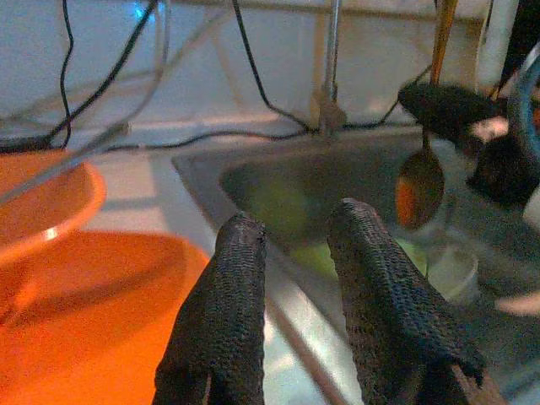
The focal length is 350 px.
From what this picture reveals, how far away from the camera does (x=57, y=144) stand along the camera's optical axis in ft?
1.43

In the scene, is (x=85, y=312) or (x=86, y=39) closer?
(x=85, y=312)

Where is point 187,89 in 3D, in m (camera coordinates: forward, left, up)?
(0.503, 0.126, 0.167)

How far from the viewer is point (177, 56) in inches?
18.73

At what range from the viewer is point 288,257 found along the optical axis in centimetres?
23.0

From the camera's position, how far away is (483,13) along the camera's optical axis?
664 millimetres

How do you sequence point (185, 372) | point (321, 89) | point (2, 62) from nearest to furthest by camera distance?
1. point (185, 372)
2. point (2, 62)
3. point (321, 89)

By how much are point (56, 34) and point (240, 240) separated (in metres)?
0.46

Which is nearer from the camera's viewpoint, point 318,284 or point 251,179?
point 318,284

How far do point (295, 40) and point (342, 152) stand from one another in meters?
0.19

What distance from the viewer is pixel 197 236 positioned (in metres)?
0.27

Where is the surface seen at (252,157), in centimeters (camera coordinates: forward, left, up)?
(47.4, 2.9, 6.3)

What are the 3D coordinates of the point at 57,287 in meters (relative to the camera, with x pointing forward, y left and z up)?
(0.199, 0.126, -0.049)

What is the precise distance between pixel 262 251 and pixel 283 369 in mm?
89

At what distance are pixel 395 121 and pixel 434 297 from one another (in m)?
0.68

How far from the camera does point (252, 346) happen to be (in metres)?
0.06

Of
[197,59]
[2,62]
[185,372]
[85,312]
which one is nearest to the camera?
[185,372]

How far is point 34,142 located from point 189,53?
0.755ft

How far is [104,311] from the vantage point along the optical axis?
182 millimetres

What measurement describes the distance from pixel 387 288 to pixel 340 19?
537 mm

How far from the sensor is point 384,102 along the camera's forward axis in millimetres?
670

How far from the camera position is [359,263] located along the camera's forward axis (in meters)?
0.08

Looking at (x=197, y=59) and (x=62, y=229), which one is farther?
(x=197, y=59)
